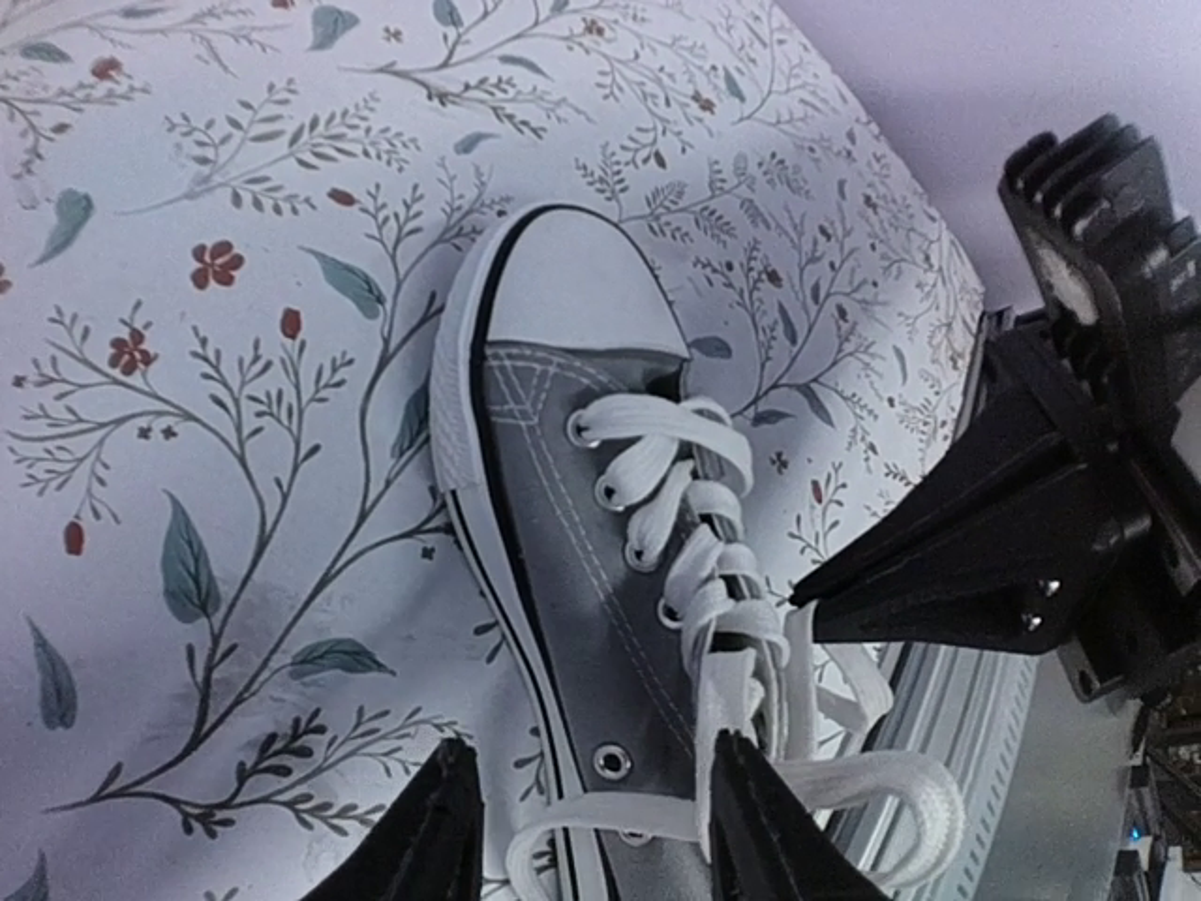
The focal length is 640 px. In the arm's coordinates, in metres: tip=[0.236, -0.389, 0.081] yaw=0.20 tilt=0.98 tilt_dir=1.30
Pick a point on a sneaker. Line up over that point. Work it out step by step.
Sneaker: at (593, 483)
Going straight down, the gripper lands at: (437, 732)
Offset right in the image ~ 0.018 m
Offset up in the image ~ 0.061 m
Image right, in the arm's axes = (cos(yaw), sin(yaw)) = (cos(0.20), sin(0.20)) = (0.980, 0.199)
Image up, in the arm's axes = (-sin(yaw), cos(yaw)) = (-0.199, 0.980)
Move = offset right * image right + offset up * image up = 0.018 * (0.980, 0.199) + 0.061 * (-0.199, 0.980) = (0.006, 0.063) m
Target = tip + move = (0.236, -0.389) + (0.006, 0.063) = (0.242, -0.326) m
Length of the move = sqrt(0.006**2 + 0.063**2) = 0.063 m
Lined up before moving (within 0.02 m)? 0.063 >= 0.02, so no
